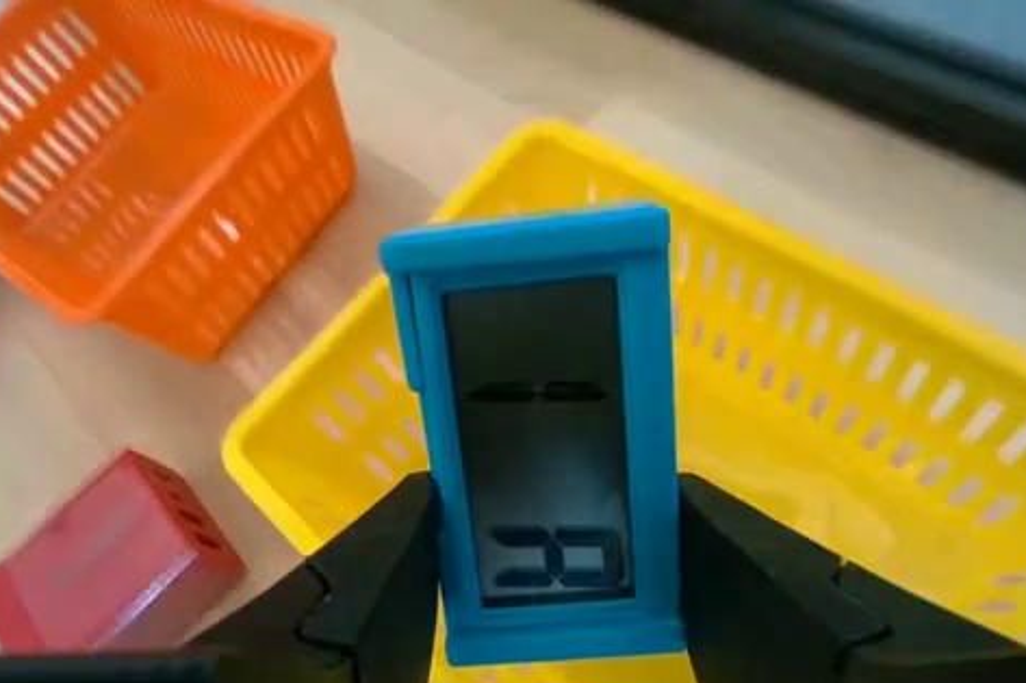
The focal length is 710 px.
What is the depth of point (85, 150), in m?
0.299
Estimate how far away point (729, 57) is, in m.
0.240
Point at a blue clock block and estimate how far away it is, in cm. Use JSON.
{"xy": [532, 293], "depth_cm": 8.7}
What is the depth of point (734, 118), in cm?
23.0
